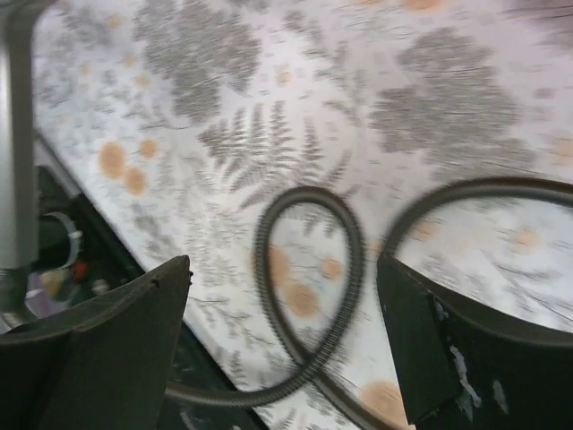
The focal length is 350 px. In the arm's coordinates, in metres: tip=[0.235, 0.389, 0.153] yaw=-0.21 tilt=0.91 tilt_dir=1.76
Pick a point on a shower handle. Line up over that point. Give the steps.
Shower handle: pixel (18, 135)
Where the gripper would land: (362, 235)
Offset right in the image ≈ -0.116 m
Offset up in the image ≈ 0.057 m
Image right, in the arm's axes = (cos(yaw), sin(yaw)) = (cos(-0.21), sin(-0.21)) = (0.978, -0.208)
Image up, in the arm's axes = (-sin(yaw), cos(yaw)) = (0.208, 0.978)
Move = offset right × image right + offset up × image up = -0.116 × (0.978, -0.208) + 0.057 × (0.208, 0.978) = (-0.102, 0.080) m
New position = tip + move = (0.235, 0.389) + (-0.102, 0.080) = (0.133, 0.469) m
Length of the move = √((-0.102)² + 0.080²) = 0.130 m
Already lined up (within 0.02 m)? 0.130 ≥ 0.02, so no
